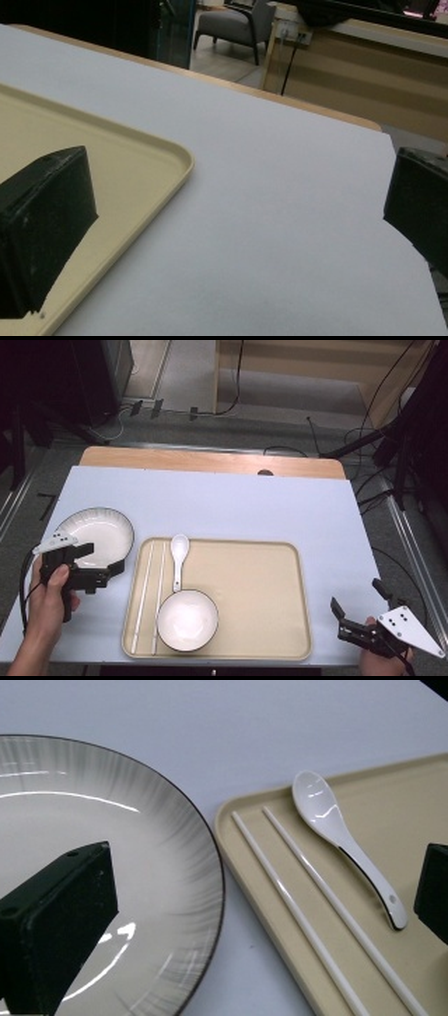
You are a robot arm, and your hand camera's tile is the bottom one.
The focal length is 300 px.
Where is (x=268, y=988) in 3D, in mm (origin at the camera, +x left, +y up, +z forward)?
(-24, -76, 163)

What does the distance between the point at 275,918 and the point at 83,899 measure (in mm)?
131

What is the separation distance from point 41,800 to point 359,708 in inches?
15.82

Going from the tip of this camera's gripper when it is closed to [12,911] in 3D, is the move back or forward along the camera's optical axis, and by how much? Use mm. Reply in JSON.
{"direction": "back", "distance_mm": 52}

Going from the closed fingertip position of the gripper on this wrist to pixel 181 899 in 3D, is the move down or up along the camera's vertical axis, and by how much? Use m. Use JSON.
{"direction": "down", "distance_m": 0.026}

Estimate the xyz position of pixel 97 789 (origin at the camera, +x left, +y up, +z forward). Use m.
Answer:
(0.079, 0.037, 0.193)

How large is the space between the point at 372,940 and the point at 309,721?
255 mm

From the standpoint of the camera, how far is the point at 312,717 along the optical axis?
354mm

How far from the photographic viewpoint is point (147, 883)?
17.3 centimetres

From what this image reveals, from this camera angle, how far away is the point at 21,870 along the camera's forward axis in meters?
0.16

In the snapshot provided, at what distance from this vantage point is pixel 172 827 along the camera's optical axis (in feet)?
0.61

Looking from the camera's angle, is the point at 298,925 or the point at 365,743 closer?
the point at 298,925

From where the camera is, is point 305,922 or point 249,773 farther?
point 249,773

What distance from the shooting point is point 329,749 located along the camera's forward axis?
0.32 m

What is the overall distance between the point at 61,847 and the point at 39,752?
60mm

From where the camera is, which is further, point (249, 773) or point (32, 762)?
point (249, 773)

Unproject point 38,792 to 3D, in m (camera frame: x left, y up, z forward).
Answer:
(0.111, 0.033, 0.184)

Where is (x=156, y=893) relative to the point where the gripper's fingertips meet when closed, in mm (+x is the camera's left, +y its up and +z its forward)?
(51, -23, 59)

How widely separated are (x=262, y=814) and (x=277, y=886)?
0.06 m

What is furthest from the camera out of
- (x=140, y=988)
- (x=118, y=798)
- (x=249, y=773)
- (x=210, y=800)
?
(x=249, y=773)

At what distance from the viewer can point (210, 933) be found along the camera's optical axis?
142mm

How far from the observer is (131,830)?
0.621 ft

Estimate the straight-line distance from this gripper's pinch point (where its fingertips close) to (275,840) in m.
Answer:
0.11

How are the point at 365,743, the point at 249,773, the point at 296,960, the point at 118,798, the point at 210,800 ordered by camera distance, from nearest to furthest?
the point at 296,960
the point at 118,798
the point at 210,800
the point at 249,773
the point at 365,743

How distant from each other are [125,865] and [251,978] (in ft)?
0.31

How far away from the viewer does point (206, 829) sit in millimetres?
174

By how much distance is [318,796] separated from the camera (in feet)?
0.79
